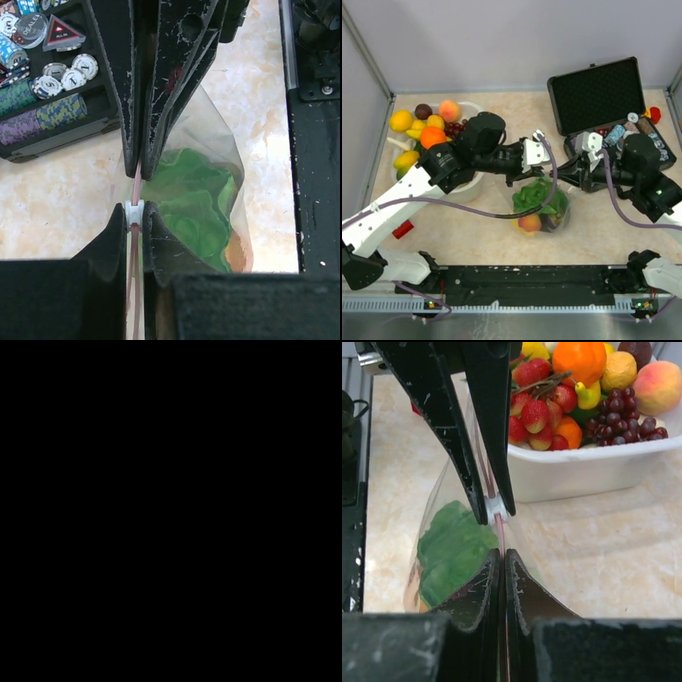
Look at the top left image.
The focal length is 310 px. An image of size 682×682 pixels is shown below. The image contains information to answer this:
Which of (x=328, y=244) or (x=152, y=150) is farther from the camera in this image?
(x=328, y=244)

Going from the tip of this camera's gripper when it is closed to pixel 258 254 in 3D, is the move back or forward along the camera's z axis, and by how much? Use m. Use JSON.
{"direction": "forward", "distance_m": 0.271}

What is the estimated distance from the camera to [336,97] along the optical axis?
442 millimetres

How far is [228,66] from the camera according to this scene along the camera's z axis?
48.1cm

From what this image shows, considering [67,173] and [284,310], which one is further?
[67,173]

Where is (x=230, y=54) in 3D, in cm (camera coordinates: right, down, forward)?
(9.2, -17.8, 48.4)

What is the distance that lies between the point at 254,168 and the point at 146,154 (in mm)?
327

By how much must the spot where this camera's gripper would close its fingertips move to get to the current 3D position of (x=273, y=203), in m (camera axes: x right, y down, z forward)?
(0.155, 0.026, 0.284)

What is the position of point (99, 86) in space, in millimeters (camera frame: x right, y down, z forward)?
(-105, -123, 445)

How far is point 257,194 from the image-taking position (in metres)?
0.437

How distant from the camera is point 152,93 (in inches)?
4.90

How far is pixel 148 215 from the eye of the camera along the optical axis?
0.126 metres

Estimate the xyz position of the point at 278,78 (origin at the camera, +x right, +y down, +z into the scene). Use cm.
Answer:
(15.7, -13.4, 46.8)

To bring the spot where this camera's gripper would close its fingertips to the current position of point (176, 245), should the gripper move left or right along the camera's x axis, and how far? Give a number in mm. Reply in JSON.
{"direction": "right", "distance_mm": 18}

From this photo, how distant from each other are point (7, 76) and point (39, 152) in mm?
126

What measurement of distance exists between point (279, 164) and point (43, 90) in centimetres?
35.7

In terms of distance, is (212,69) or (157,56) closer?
(157,56)

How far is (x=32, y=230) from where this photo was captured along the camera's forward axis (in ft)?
1.509

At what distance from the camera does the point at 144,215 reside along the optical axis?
12.6 cm

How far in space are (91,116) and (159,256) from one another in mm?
379

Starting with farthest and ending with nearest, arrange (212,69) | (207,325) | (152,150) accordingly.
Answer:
(212,69)
(152,150)
(207,325)

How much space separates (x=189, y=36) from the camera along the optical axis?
109 millimetres

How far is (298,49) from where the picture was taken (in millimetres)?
462

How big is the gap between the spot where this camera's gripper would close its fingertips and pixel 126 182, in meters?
0.316

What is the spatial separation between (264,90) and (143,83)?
38.0cm

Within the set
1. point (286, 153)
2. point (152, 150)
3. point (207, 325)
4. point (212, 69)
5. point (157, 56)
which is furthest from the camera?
point (212, 69)

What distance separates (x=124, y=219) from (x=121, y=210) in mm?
13
